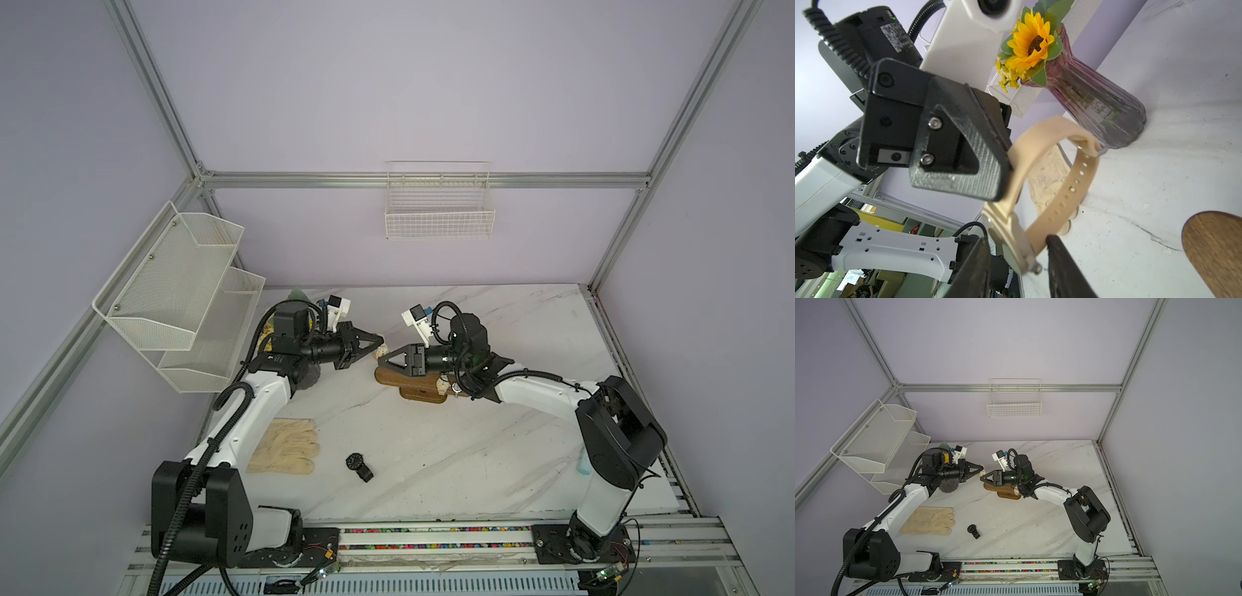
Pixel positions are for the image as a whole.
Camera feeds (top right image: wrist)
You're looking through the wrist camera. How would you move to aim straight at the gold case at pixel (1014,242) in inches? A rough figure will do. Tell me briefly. About 0 inches left and 1 inch up.
